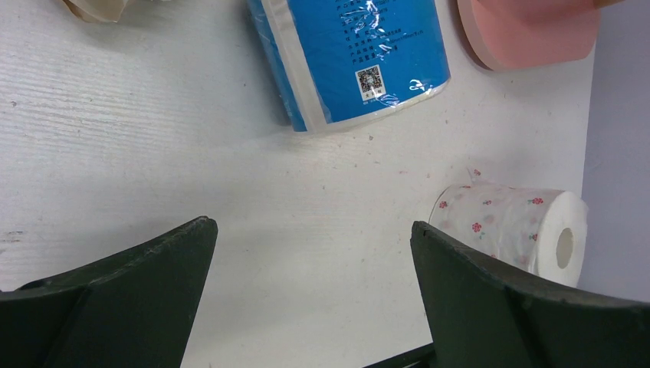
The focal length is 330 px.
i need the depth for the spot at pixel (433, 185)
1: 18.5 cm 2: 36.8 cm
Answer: 2
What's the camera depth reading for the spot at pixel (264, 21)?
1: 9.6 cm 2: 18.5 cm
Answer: 2
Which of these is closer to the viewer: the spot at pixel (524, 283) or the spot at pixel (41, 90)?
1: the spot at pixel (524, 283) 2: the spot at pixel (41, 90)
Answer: 1
